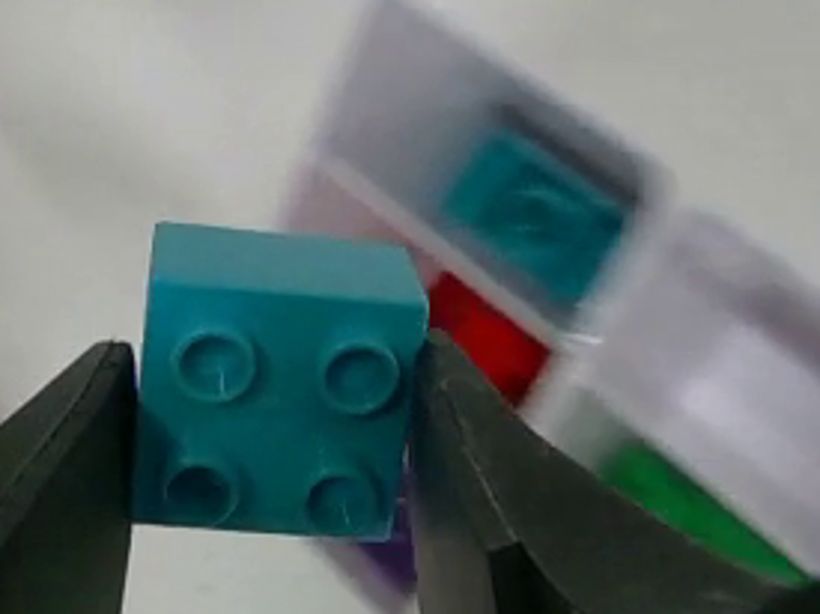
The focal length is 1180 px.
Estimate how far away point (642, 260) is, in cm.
26.4
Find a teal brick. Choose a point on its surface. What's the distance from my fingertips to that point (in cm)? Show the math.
Where the fingertips would meet: pixel (274, 361), depth ≈ 14.9 cm
Teal brick: pixel (281, 380), depth ≈ 13.7 cm
Ahead = object depth - fingertip depth = 13.7 - 14.9 = -1.2 cm
Right of the fingertips ≈ 0.1 cm
Down from the fingertips ≈ 0.1 cm
Total distance = sqrt(ahead^2 + right^2 + down^2) = sqrt((-1.2)^2 + 0.1^2 + 0.1^2) = 1.2 cm
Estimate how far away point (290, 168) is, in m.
0.460
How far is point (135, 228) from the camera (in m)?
0.489
